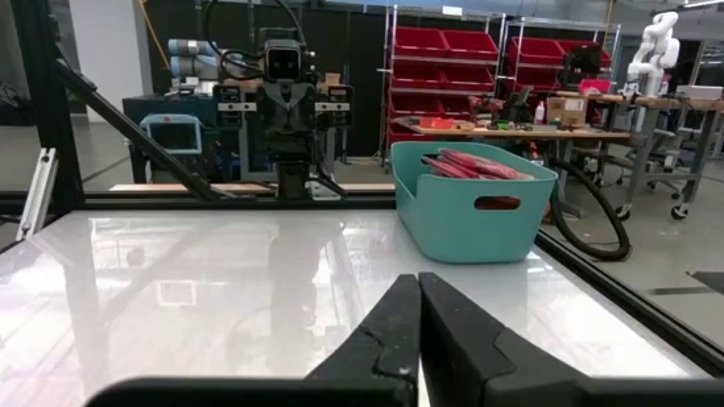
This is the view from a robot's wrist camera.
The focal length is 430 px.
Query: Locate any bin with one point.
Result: (468, 228)
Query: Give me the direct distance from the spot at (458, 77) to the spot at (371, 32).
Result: 1.01 m
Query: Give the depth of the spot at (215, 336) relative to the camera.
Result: 0.39 m
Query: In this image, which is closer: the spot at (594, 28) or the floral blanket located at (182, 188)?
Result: I don't see a floral blanket.
